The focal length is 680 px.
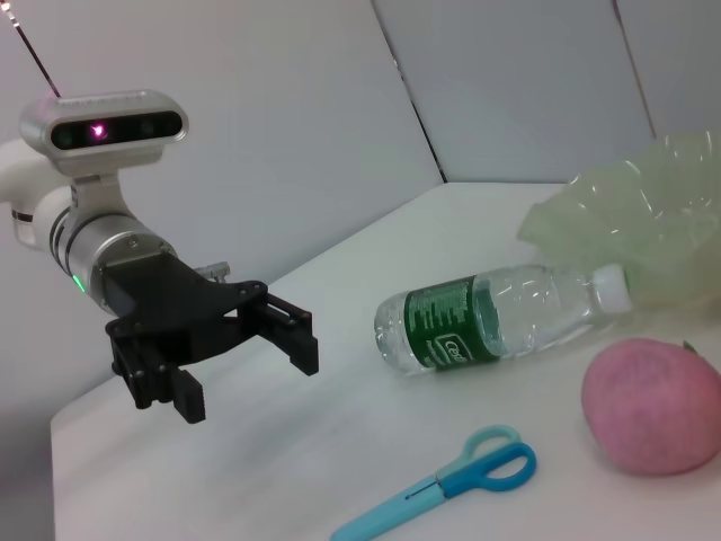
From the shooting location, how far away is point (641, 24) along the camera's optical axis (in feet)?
1.882

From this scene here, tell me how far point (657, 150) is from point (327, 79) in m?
0.468

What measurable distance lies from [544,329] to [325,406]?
7.39 inches

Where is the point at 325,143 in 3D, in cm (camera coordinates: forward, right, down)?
(92.4, -5.8, -17.4)

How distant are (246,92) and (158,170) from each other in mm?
148

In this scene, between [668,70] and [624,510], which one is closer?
[624,510]

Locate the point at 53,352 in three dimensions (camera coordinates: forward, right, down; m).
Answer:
(0.820, -0.374, 0.095)

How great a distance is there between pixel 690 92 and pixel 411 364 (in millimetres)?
327

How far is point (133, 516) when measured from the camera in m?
0.515

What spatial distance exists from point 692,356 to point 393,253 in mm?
496

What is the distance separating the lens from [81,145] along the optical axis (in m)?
0.397

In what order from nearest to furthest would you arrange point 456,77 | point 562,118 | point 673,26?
point 673,26 < point 562,118 < point 456,77

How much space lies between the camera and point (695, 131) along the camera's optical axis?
0.583 metres

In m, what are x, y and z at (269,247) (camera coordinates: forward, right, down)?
(0.929, -0.134, -0.034)

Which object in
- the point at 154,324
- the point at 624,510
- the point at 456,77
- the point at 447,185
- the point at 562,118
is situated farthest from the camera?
the point at 447,185

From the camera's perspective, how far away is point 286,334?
393 millimetres

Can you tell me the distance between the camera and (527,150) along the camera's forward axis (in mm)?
797

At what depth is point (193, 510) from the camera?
488 mm

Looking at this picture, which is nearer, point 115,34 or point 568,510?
point 568,510

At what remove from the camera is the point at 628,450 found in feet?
1.069

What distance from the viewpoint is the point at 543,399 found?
1.398 feet

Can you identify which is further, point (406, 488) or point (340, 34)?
point (340, 34)

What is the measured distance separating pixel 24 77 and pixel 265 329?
553mm
